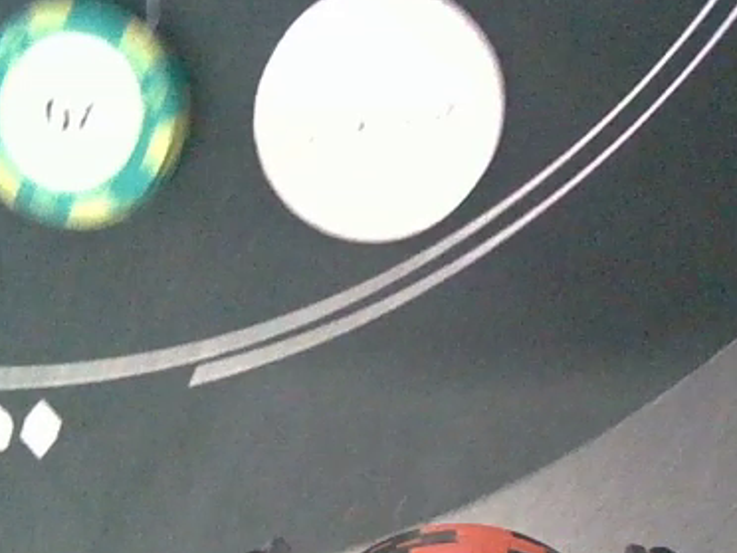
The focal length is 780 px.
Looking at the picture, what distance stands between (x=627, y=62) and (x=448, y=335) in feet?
0.217

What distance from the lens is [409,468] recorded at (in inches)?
6.46

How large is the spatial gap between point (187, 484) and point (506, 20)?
0.386ft

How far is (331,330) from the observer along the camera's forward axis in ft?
0.537

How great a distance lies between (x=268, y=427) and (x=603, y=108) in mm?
96

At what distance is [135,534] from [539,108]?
0.410ft

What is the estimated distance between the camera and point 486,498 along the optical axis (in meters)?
0.164

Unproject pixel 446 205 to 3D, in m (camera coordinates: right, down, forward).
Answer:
(0.016, -0.014, 0.156)

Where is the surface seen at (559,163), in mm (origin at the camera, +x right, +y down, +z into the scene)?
(39, -23, 157)

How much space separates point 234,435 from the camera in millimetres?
167

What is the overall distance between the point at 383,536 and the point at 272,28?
0.108 metres

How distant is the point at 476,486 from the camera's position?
0.535ft

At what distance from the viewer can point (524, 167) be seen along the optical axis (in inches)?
6.21

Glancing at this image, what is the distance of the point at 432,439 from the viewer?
6.42 inches

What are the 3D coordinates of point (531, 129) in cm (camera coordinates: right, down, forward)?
(3.3, -3.0, 15.7)

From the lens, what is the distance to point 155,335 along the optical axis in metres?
0.167

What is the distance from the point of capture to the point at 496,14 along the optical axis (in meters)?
0.156

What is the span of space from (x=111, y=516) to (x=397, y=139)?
10.1 cm
